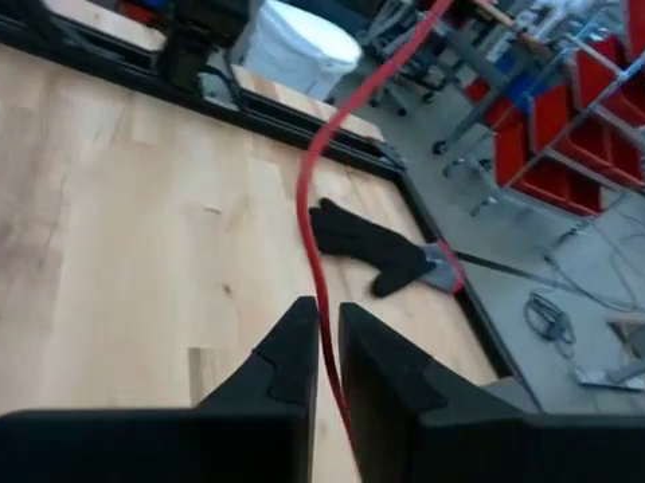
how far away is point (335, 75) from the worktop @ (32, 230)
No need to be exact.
1.57 m
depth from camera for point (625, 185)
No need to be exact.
3.32 m
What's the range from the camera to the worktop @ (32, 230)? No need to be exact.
0.30 m
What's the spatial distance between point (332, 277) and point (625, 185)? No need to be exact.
3.63 m
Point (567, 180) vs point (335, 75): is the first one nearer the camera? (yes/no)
no
